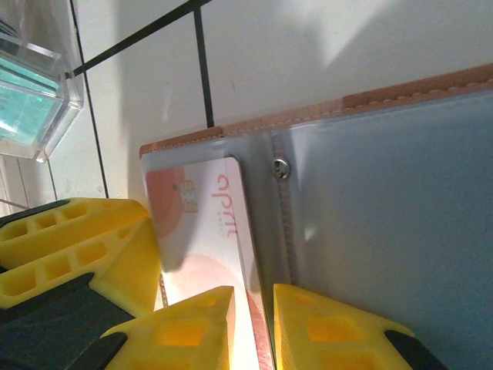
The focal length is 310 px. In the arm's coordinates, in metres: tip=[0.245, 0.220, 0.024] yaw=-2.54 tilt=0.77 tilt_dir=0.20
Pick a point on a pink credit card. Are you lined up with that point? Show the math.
Pink credit card: at (197, 203)
Spot straight below the gripper: (260, 295)
Gap right in the picture ≈ -0.026 m
Gap up in the picture ≈ 0.026 m
Picture right, in the arm's axes = (cos(yaw), sin(yaw)) = (cos(-2.54), sin(-2.54)) = (-0.824, -0.566)
Picture up, in the arm's axes = (-sin(yaw), cos(yaw)) = (0.566, -0.824)
Move = gap right × picture right + gap up × picture up = -0.026 × (-0.824, -0.566) + 0.026 × (0.566, -0.824) = (0.036, -0.007) m
Goal = tip + move = (0.245, 0.220) + (0.036, -0.007) = (0.281, 0.213) m
Length of the move = √(0.036² + (-0.007)²) = 0.037 m
Lined up (within 0.02 m)? 0.037 ≥ 0.02, so no
